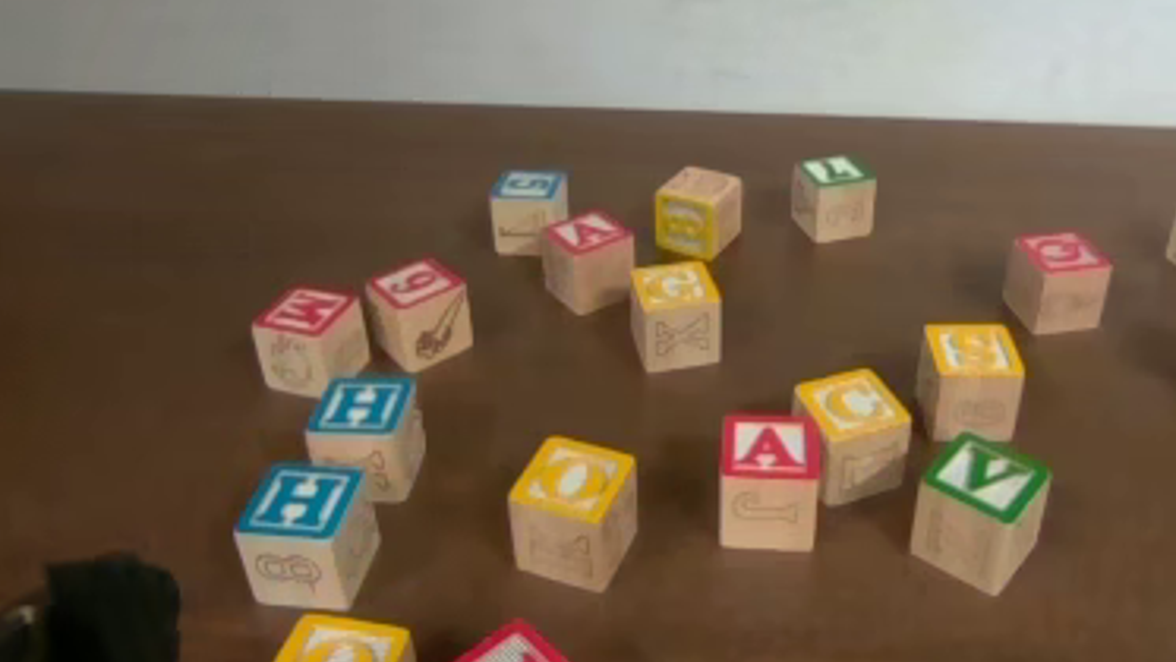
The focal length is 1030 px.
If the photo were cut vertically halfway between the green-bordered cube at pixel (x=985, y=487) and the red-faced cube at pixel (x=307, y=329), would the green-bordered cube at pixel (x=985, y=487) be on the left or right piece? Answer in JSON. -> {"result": "right"}
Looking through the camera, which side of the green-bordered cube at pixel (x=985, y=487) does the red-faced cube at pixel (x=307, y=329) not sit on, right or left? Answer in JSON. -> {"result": "right"}
